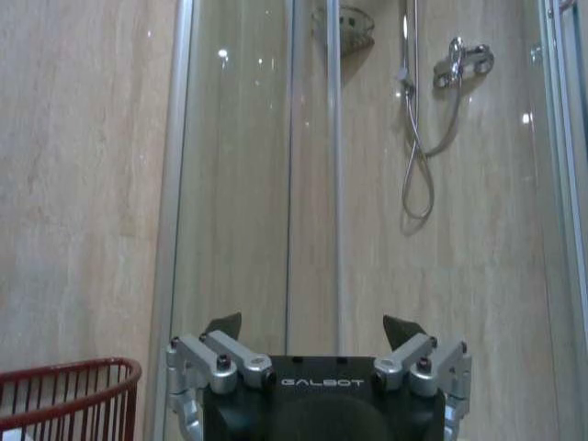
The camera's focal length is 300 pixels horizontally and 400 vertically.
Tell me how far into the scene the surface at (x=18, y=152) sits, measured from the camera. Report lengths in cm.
52.5 cm.
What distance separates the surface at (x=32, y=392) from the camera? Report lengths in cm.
51.0 cm.
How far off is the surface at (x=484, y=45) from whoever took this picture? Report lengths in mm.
1102 mm.
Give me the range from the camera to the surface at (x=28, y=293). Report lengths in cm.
52.2 cm.
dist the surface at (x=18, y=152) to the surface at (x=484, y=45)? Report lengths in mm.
1370 mm.
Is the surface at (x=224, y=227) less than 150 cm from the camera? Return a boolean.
True
